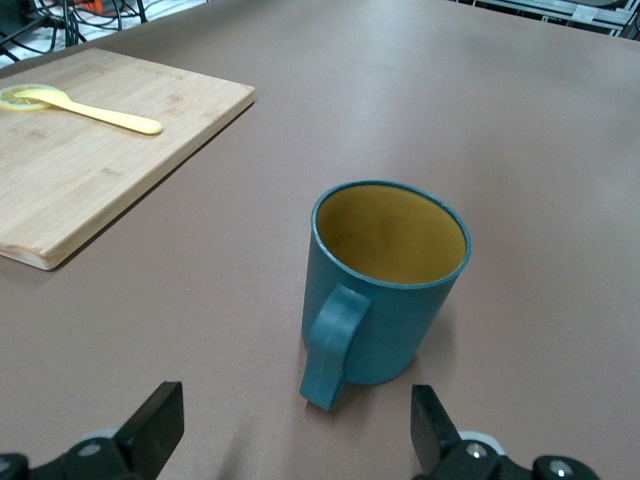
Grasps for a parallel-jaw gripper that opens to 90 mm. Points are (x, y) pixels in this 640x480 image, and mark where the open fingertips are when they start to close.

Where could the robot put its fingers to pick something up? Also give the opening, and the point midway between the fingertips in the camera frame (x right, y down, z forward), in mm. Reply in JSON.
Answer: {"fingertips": [[295, 248], [458, 304]], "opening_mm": 90, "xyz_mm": [27, 16, 205]}

